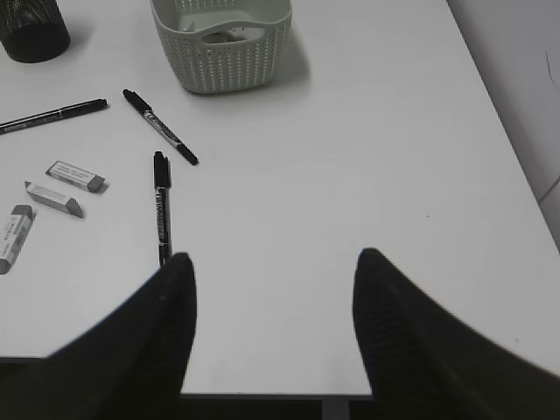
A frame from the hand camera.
Q: What's the distance between the gripper's fingertips and the basket at (263, 52)?
A: Roughly 398 millimeters
Q: please estimate depth for the erasers at (75, 175)
A: Roughly 422 millimeters
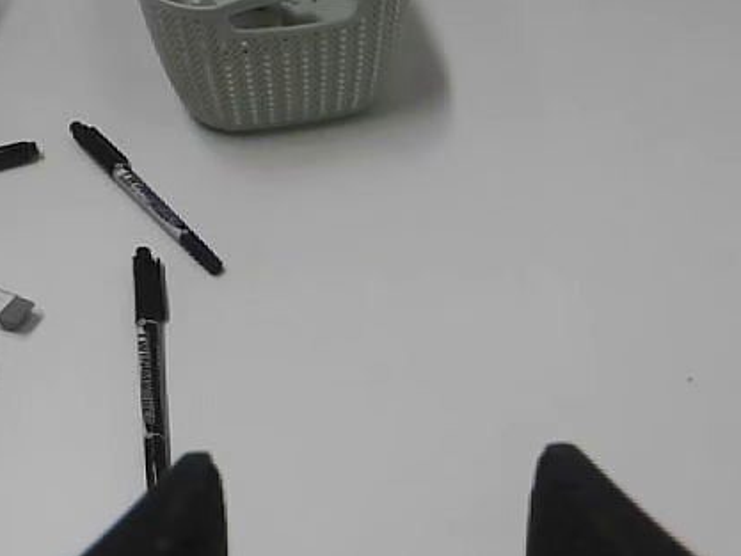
Q: What's the distance between the gripper's fingertips and the pen at (151, 357)?
A: Roughly 309 millimeters
